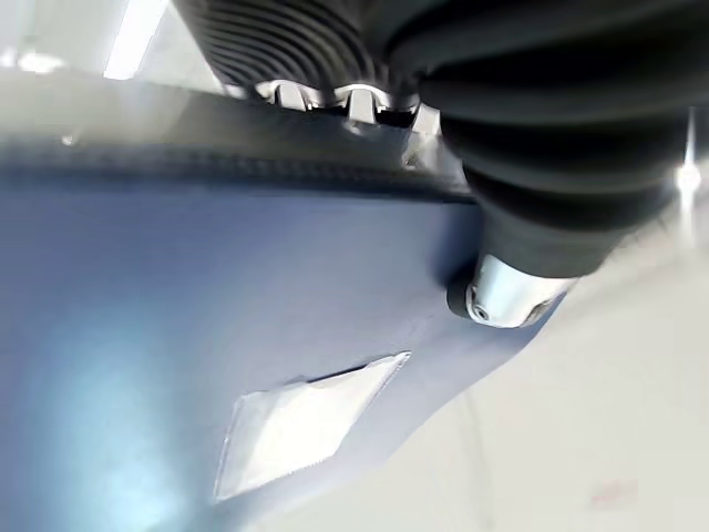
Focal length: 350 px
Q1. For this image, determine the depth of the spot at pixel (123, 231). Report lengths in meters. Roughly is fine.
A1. approx. 0.06 meters

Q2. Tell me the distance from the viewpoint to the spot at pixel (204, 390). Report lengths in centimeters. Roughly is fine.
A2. approx. 11 centimeters

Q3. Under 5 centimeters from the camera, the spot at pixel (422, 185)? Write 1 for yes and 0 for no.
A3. 0

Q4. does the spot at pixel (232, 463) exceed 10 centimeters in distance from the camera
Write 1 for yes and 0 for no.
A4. 1

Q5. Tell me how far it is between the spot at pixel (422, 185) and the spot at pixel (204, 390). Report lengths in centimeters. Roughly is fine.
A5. approx. 9 centimeters

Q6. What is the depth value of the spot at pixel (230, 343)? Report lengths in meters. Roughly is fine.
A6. approx. 0.10 meters

